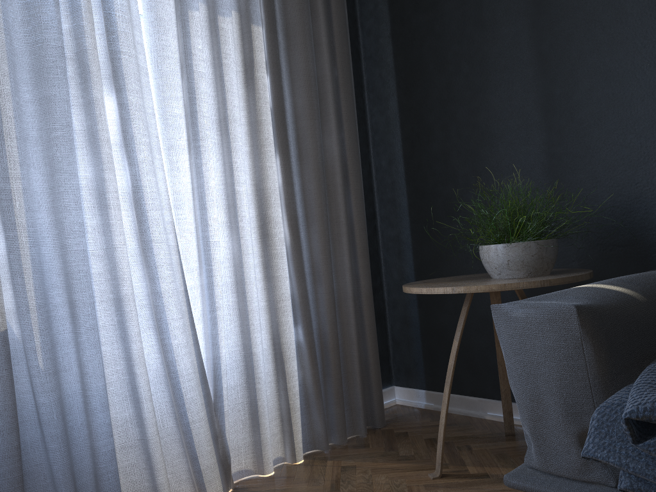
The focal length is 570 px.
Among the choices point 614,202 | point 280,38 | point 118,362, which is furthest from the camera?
point 280,38

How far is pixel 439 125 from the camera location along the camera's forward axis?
2426 millimetres

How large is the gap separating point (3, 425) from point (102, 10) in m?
1.18

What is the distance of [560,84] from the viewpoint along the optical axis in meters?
2.03

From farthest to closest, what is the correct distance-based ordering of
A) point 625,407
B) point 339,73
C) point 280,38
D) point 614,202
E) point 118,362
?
point 339,73
point 280,38
point 614,202
point 118,362
point 625,407

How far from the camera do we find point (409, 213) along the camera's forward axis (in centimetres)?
258

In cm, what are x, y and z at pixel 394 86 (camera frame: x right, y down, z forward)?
(31, -77, 259)

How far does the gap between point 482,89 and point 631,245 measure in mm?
828

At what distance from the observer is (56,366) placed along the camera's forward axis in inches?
59.9

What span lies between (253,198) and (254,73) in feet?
1.46

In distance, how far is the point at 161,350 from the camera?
170 cm

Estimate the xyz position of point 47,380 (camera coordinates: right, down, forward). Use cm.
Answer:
(-73, 33, 148)

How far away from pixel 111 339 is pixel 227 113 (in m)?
0.83

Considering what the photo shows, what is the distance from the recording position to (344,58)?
234cm

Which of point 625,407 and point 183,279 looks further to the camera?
point 183,279

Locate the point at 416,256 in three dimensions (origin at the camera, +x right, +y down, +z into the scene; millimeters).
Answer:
(401, 7, 2565)

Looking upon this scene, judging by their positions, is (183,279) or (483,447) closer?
(183,279)

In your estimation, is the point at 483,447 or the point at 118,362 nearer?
the point at 118,362

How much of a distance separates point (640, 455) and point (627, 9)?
151cm

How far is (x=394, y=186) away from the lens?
263 centimetres

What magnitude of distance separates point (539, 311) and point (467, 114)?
133 centimetres

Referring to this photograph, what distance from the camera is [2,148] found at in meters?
1.45

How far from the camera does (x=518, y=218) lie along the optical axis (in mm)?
1706
